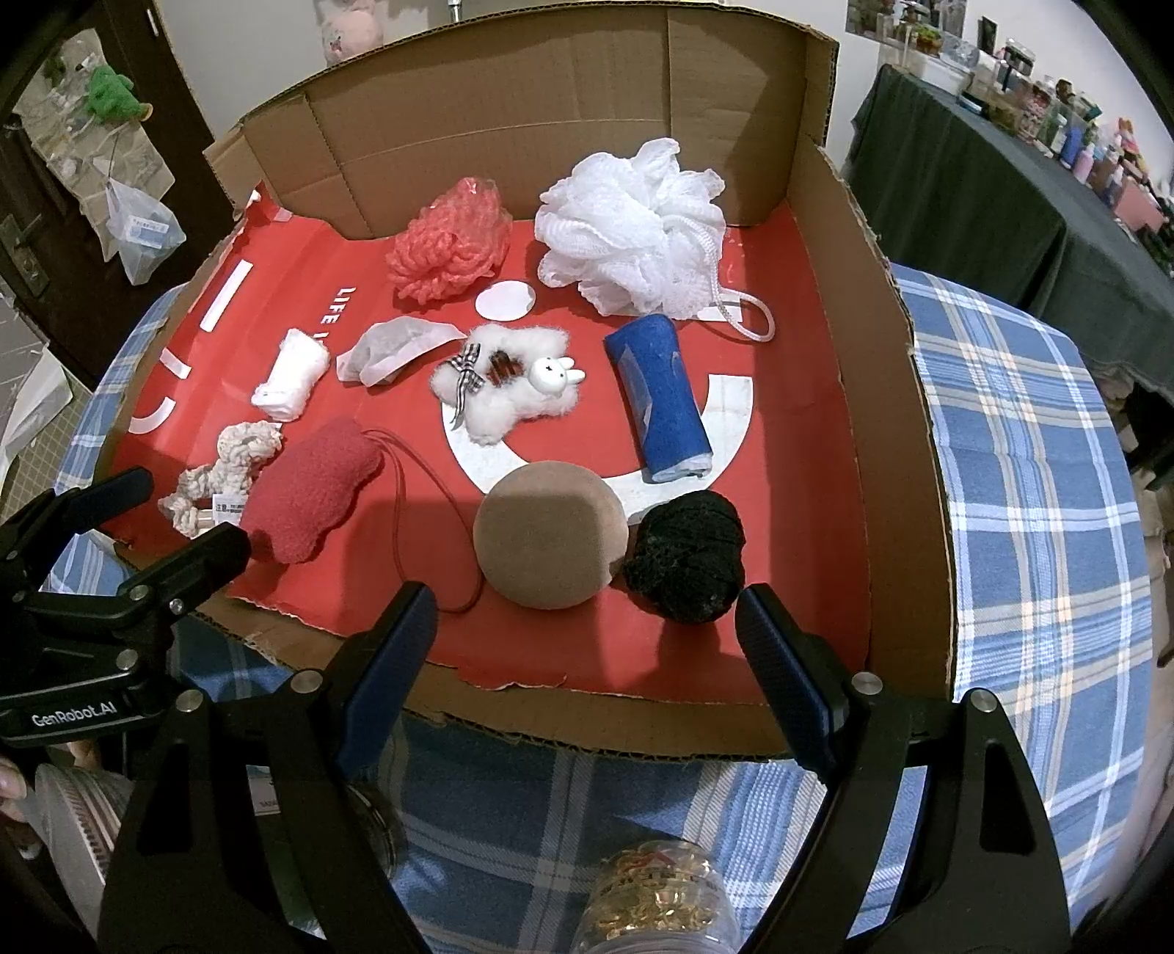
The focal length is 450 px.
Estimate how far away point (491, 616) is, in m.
0.15
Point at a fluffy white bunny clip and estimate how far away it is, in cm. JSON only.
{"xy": [507, 382], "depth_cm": 18.0}
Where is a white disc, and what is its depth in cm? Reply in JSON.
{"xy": [505, 300], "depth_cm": 22.4}
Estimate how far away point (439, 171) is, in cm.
22.7
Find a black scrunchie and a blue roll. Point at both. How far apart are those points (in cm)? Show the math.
Black scrunchie: pixel (687, 555), depth: about 12.7 cm
Blue roll: pixel (657, 401), depth: about 16.9 cm
Difference in the image plane: about 5.0 cm
Depth difference = 16.9 - 12.7 = 4.2 cm
Straight-line distance = sqrt(difference in the image plane^2 + depth difference^2) = sqrt(5.0^2 + 4.2^2) = 6.5 cm
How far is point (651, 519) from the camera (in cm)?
14.1
